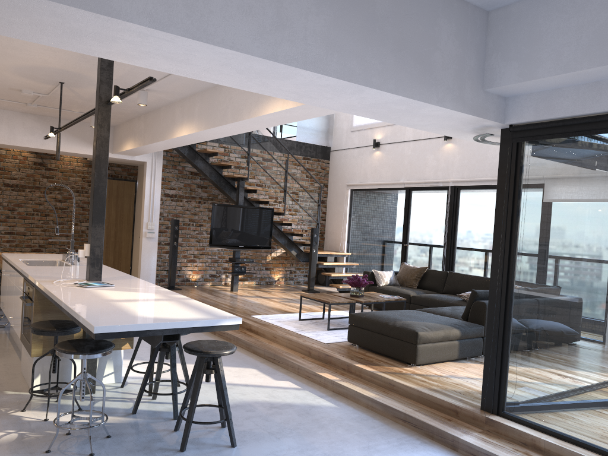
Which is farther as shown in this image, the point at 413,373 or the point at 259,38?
the point at 413,373

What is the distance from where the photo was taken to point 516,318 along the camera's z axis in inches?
145

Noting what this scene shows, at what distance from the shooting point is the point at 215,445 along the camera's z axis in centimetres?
342

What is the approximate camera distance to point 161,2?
2.23 metres

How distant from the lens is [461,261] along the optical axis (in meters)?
8.49

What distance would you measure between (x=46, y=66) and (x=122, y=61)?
308cm

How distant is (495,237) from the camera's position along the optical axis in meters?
3.81

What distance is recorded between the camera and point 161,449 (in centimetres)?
331

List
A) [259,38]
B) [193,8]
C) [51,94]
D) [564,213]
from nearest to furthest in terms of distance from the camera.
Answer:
1. [193,8]
2. [259,38]
3. [564,213]
4. [51,94]

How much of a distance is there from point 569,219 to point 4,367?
15.8ft

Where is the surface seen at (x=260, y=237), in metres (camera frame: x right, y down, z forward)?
(-0.76, 0.02, 9.34)

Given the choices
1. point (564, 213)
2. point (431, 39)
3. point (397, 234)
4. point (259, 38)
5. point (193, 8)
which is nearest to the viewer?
point (193, 8)

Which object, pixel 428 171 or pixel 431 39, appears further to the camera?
pixel 428 171

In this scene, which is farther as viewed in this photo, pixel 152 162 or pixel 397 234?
pixel 397 234

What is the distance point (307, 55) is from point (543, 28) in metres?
1.53

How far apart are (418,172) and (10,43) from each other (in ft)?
21.4

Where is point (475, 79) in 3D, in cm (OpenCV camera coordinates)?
(112, -103, 344)

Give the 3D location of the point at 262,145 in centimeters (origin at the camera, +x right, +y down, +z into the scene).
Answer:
(-73, -159, 922)

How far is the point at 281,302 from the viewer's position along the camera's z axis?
27.4 feet

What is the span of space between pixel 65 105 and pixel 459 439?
6.42m

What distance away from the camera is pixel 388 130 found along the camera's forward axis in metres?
9.87

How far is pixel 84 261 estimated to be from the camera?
5.74m

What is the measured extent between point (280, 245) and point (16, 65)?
19.1ft
